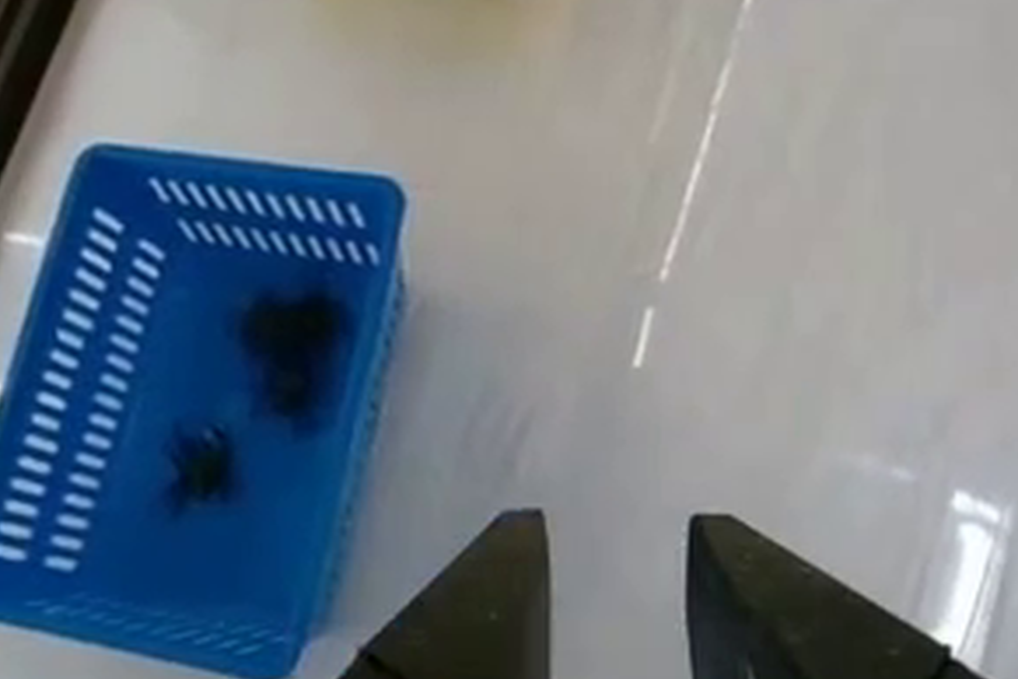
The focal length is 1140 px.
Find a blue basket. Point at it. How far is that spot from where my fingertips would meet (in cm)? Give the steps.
Where the fingertips would meet: at (622, 562), depth ≈ 11.0 cm
Blue basket: at (187, 407), depth ≈ 39.6 cm
Ahead = object depth - fingertip depth = 39.6 - 11.0 = 28.6 cm
Right of the fingertips ≈ -12.6 cm
Down from the fingertips ≈ -0.4 cm
Straight-line distance = √(ahead² + right² + down²) = √(28.6² + (-12.6)² + (-0.4)²) = 31.3 cm
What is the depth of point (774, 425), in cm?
36.7
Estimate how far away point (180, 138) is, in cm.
43.2
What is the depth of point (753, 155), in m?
0.39
